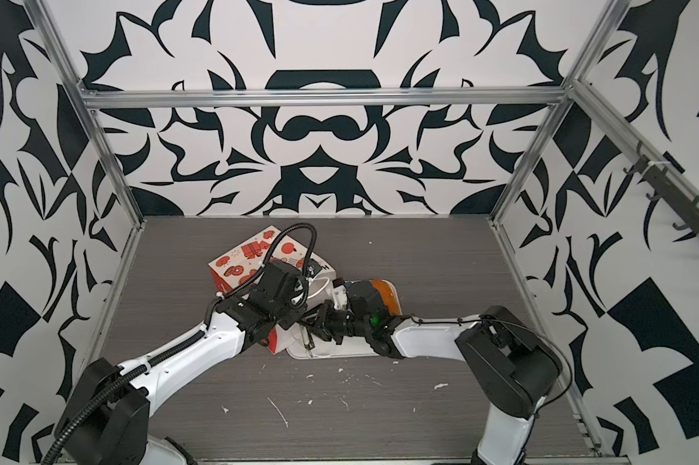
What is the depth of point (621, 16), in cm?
80.1
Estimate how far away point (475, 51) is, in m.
0.887
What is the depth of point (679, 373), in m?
0.676
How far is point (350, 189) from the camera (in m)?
1.196
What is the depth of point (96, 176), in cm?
104.8
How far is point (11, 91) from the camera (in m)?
0.743
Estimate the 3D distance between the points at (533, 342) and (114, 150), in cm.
109.6
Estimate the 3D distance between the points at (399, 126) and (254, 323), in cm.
72.1
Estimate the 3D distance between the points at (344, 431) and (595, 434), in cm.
57.2
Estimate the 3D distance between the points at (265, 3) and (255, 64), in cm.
12.9
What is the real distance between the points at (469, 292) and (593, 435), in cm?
41.6
